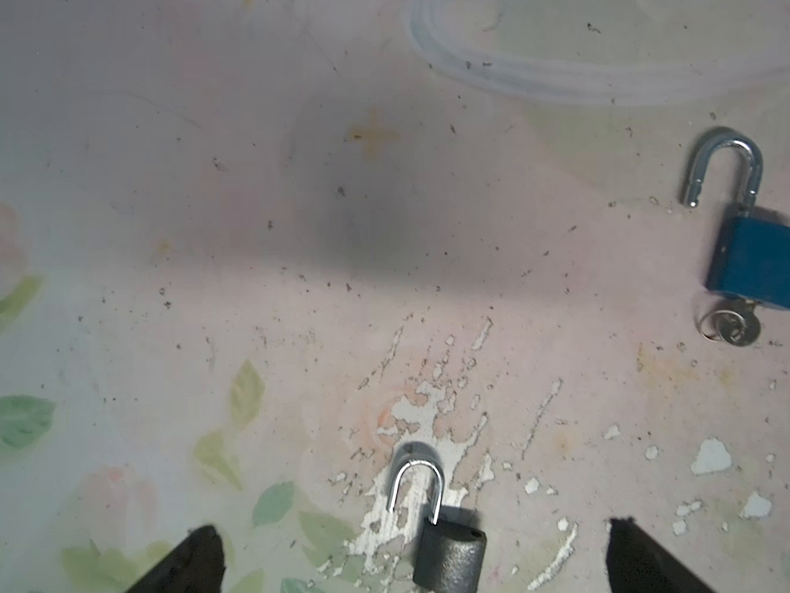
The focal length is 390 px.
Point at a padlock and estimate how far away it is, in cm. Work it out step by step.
Pixel: (762, 252)
Edge pixels: (729, 297), (762, 157)
Span in pixels = sqrt((762 - 729)^2 + (297 - 157)^2) = 144 px
Real span ≈ 6.9 cm
Depth = focal length * real span / span in pixels = 390 * 6.9 / 144 = 18.7 cm
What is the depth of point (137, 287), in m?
0.194
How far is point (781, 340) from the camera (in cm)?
20.4
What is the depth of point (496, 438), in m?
0.202
